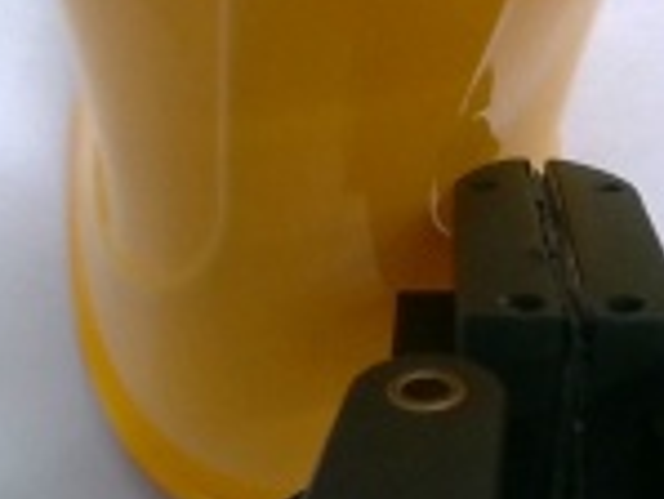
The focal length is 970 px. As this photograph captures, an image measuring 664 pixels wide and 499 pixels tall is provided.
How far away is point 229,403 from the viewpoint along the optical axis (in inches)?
5.35

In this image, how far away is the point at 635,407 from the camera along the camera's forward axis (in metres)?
0.083

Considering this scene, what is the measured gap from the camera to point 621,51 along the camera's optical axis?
0.697 feet

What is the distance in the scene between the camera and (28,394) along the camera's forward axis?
0.507 feet

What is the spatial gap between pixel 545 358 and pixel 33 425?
3.70 inches

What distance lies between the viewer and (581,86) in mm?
204

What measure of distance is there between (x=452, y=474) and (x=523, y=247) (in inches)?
1.36

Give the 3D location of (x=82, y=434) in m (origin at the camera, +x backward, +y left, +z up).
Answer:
(-0.152, 0.037, -0.028)

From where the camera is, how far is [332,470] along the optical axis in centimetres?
6.9

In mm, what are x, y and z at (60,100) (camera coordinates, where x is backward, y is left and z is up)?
(-189, 49, 28)

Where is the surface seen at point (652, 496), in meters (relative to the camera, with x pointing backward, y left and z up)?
(-0.083, -0.029, -0.022)

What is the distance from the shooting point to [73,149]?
0.182 meters

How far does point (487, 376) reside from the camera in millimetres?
79

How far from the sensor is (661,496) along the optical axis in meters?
0.082

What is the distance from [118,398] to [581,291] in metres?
0.087
